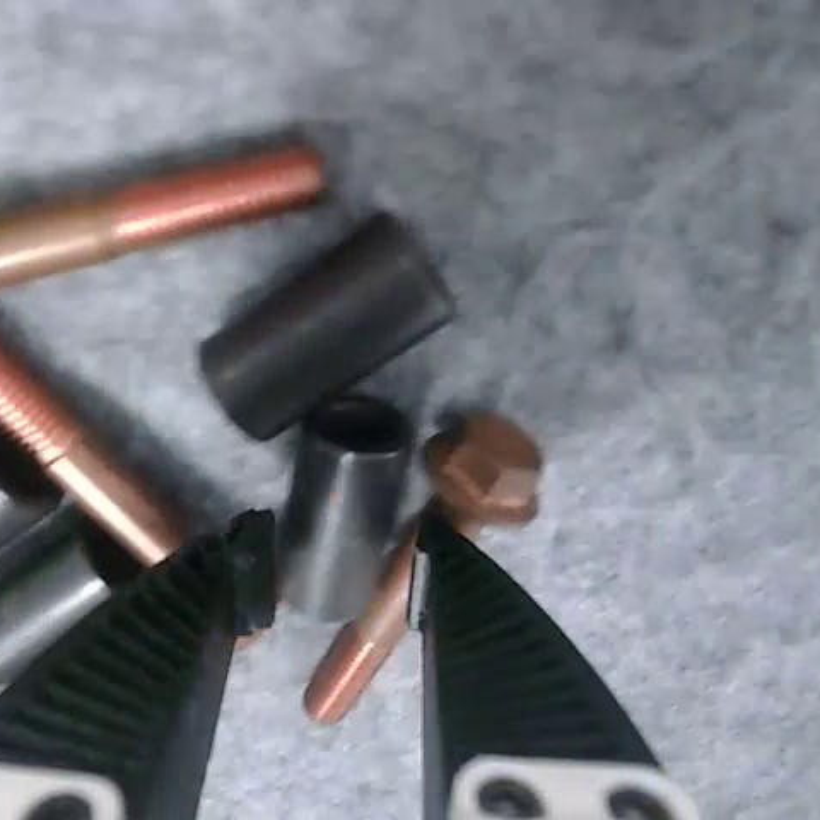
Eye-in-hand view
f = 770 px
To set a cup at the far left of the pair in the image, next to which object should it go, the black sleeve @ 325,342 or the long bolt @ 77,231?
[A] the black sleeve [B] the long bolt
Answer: [B] the long bolt
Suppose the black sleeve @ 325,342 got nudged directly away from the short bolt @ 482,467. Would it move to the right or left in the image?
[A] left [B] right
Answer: [A] left
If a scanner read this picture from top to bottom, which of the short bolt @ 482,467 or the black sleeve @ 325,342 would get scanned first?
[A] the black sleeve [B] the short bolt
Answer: [A] the black sleeve
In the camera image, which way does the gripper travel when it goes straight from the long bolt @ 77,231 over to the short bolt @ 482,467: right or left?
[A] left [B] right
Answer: [B] right
